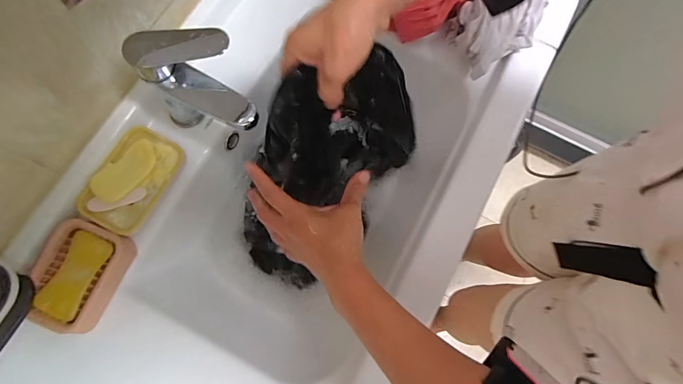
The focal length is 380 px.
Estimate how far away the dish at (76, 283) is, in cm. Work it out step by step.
Endpoints: (101, 227), (45, 327)
Real span: about 14.0 cm
Apparent span = sqrt((101 - 45)^2 + (327 - 227)^2) = 115 px
Distance from the camera = focal length * real span / apparent span = 380 * 14.0 / 115 = 46.3 cm
